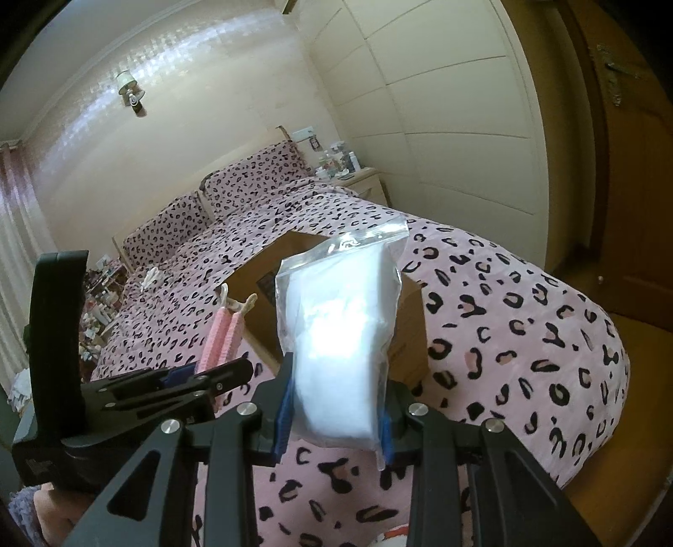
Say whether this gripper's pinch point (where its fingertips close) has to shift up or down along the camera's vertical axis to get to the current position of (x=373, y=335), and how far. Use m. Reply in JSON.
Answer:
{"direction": "up", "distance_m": 0.021}

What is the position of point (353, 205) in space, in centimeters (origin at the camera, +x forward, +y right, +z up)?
(86.0, 7.7, 29.2)

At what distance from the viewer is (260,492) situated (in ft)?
0.84

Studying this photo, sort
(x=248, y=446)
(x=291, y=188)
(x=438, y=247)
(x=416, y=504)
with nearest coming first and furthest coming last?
(x=416, y=504) → (x=248, y=446) → (x=438, y=247) → (x=291, y=188)

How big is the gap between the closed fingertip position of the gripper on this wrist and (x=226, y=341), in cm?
9.5

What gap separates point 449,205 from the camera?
120.4 centimetres

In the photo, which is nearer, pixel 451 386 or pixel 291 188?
pixel 451 386

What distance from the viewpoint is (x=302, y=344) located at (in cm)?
9.9

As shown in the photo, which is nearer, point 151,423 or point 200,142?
point 151,423

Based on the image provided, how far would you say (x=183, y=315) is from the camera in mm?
712

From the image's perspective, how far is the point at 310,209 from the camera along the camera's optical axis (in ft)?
3.34

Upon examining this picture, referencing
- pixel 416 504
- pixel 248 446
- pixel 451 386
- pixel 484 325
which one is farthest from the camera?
pixel 484 325

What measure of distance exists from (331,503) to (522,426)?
9.62 inches

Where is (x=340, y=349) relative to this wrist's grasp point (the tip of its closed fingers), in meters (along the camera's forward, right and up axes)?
(-0.039, 0.002, 0.015)

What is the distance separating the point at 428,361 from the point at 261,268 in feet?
0.88

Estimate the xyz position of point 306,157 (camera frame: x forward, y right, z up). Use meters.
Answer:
(1.839, -0.196, 1.050)

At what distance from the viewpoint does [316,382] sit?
0.09m

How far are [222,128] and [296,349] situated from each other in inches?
79.58

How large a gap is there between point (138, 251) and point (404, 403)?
6.921 feet

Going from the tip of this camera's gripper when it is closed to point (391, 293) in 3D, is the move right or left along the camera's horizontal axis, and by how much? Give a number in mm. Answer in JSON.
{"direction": "right", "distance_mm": 23}

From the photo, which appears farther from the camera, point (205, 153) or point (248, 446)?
point (205, 153)

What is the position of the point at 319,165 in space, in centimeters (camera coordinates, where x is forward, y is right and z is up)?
(187.1, -9.4, 98.9)

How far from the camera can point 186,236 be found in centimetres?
163.3

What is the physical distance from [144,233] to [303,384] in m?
2.03

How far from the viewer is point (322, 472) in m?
0.26

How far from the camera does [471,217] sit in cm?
109.2

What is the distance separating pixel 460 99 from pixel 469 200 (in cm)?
49.1
